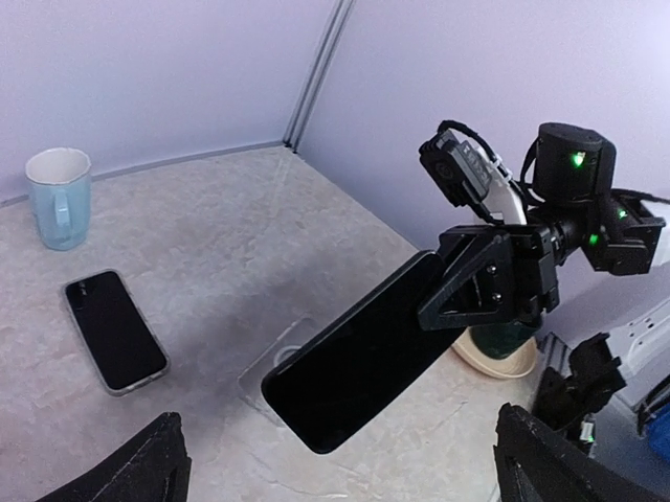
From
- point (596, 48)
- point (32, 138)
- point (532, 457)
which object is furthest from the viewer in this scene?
point (596, 48)

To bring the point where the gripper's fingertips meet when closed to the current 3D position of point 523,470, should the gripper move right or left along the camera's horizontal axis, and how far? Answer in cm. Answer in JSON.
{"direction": "right", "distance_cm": 4.8}

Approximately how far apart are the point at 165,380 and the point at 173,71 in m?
0.47

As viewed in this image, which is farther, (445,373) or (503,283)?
(445,373)

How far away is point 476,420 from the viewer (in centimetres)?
42.5

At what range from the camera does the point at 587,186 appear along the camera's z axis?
0.25 m

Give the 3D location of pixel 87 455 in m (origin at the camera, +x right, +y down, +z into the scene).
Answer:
(-0.217, 0.178, 0.237)

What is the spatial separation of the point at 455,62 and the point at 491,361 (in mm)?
530

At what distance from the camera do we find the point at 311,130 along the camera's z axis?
34.16 inches

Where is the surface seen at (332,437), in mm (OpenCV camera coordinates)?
(-2, 118, 214)

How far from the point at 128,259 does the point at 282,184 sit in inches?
13.53

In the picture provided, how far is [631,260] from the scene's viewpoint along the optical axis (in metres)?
0.25

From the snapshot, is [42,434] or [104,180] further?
[104,180]

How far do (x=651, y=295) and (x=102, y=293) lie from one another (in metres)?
0.85

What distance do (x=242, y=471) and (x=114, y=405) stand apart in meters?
0.14

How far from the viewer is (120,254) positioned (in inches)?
16.49

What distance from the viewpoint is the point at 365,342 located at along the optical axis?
0.730 feet

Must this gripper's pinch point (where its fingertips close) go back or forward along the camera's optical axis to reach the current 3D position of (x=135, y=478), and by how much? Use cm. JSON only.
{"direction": "back", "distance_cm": 3.0}

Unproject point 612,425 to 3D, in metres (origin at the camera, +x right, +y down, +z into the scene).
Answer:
(0.512, 0.321, 0.496)

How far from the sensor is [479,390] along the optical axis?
470mm

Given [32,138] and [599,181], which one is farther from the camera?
[32,138]

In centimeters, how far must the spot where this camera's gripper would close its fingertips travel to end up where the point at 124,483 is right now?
5.8

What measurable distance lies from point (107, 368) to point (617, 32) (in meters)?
0.84

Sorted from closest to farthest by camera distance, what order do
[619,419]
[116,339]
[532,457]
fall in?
1. [532,457]
2. [116,339]
3. [619,419]

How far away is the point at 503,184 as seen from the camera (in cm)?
24.4

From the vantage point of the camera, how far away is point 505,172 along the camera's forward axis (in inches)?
9.37

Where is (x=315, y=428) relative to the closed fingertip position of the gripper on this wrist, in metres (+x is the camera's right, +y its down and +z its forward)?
(-0.014, 0.058, 0.116)
